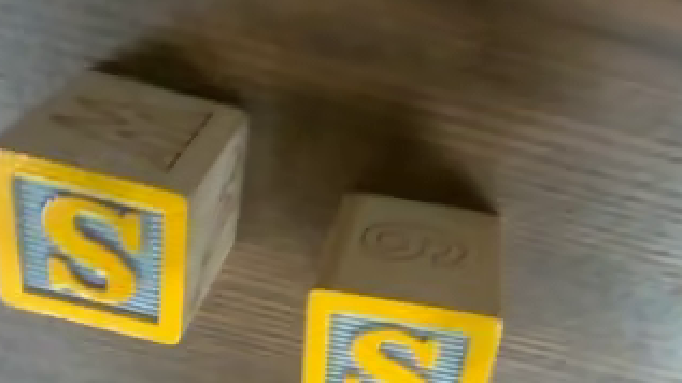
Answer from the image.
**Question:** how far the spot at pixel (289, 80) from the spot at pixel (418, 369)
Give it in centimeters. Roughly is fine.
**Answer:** 5 centimeters

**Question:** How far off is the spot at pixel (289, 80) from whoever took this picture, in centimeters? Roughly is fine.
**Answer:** 12 centimeters

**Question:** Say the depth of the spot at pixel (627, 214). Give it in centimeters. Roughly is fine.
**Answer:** 12 centimeters

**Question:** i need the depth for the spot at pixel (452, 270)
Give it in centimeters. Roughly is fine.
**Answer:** 11 centimeters

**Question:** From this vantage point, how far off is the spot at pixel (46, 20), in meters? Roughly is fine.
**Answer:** 0.13 meters

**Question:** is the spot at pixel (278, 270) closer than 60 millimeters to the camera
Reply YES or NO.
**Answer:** NO

